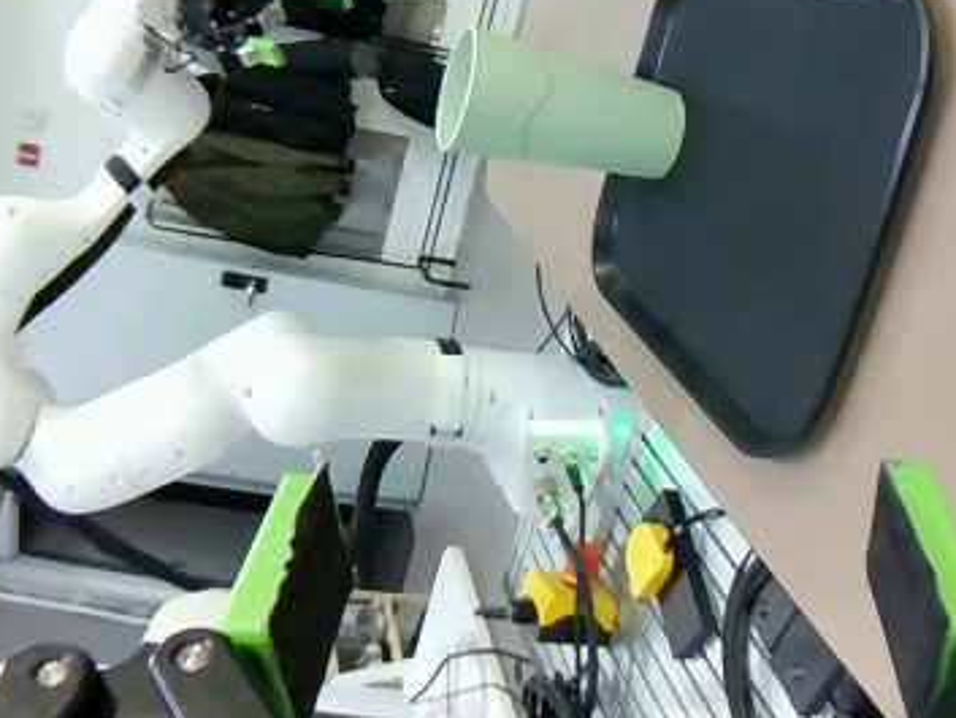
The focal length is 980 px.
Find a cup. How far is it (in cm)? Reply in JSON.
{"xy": [513, 101], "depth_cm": 61.9}
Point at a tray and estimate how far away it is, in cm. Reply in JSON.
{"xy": [743, 264], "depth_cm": 57.3}
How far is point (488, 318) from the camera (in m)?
3.943
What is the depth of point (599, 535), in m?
0.987
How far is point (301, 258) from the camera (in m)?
4.255
